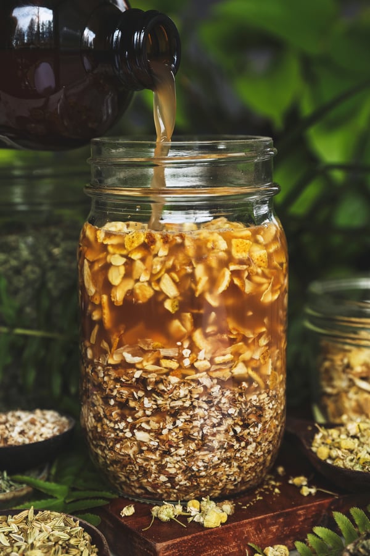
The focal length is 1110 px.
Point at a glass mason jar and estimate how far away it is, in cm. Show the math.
Position in the image: (182, 317)
Edge pixels: (180, 139), (182, 497)
Apparent span = sqrt((182 - 180)^2 + (497 - 139)^2) = 358 px
True span ≈ 13.3 cm
Depth = focal length * true span / apparent span = 1110 * 13.3 / 358 = 41.2 cm
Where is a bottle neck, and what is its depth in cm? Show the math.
Position in the image: (132, 45)
Edge pixels: (82, 36), (179, 54)
Apparent span = sqrt((179 - 82)^2 + (54 - 36)^2) = 99 px
True span ≈ 3.6 cm
Depth = focal length * true span / apparent span = 1110 * 3.6 / 99 = 40.4 cm
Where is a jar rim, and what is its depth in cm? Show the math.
Position in the image: (180, 149)
Edge pixels: (91, 151), (274, 147)
Apparent span = sqrt((274 - 91)^2 + (151 - 147)^2) = 183 px
True span ≈ 6.9 cm
Depth = focal length * true span / apparent span = 1110 * 6.9 / 183 = 41.9 cm
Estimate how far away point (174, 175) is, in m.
0.407
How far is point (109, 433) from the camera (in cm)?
41.9
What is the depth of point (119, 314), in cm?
40.9
